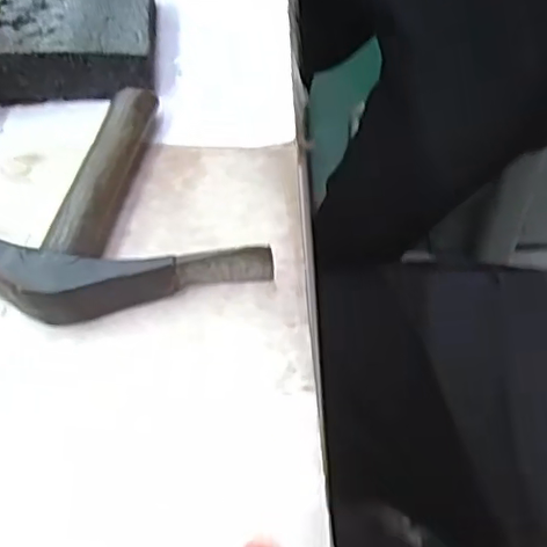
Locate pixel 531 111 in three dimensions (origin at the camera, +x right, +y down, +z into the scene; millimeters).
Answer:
(270, -170, 728)

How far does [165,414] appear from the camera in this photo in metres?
0.274

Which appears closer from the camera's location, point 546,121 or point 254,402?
point 254,402

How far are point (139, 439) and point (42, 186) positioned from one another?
147 millimetres

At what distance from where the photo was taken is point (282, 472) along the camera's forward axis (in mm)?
259

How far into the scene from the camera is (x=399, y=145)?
2.484ft

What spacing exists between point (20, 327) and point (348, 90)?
43.86 inches

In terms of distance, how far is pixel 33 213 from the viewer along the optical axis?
0.331m

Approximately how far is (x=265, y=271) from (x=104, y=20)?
0.177m

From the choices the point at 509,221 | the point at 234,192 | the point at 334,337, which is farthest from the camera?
the point at 509,221

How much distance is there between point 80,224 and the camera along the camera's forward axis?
297 millimetres

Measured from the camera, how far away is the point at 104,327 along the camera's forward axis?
0.961 feet

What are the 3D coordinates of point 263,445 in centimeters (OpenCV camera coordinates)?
(-0.4, 6.6, 26.5)

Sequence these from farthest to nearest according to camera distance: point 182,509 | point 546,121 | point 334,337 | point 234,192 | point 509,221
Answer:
point 509,221 > point 546,121 > point 334,337 > point 234,192 > point 182,509

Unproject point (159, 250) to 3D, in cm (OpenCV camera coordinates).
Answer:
(-5.3, -1.0, 31.7)

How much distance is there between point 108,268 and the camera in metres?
0.284

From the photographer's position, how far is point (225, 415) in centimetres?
27.2

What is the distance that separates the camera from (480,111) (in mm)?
725

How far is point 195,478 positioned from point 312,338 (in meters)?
0.074

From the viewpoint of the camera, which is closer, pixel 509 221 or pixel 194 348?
pixel 194 348

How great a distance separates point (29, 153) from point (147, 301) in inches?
4.81

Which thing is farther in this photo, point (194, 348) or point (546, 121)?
point (546, 121)

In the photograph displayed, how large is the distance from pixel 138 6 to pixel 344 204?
0.471 metres
